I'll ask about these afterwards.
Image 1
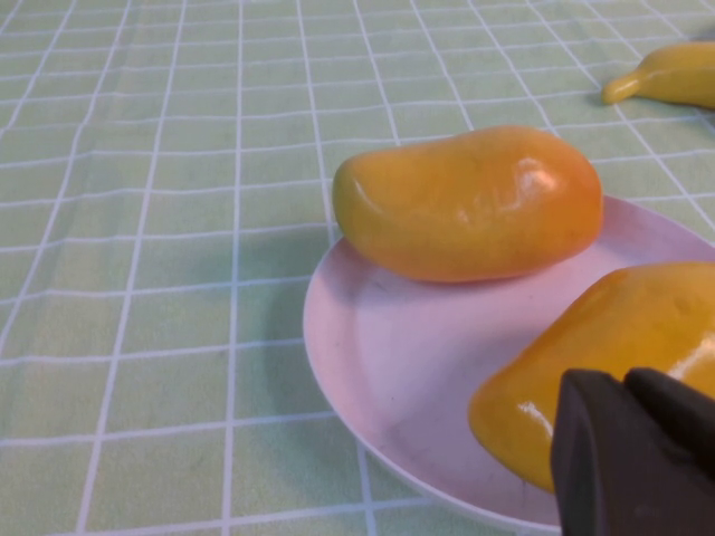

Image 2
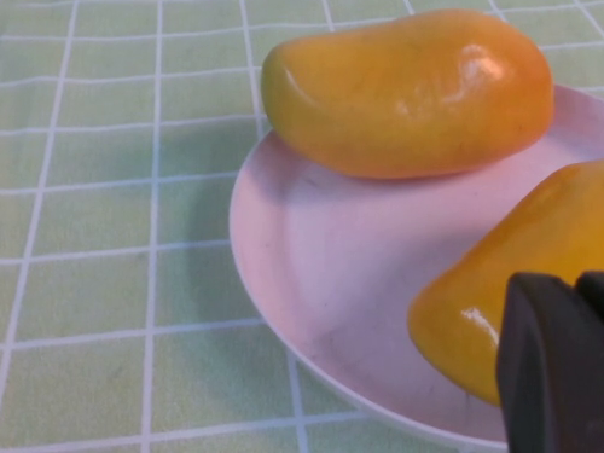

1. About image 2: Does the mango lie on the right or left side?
Right
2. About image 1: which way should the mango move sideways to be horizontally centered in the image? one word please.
Left
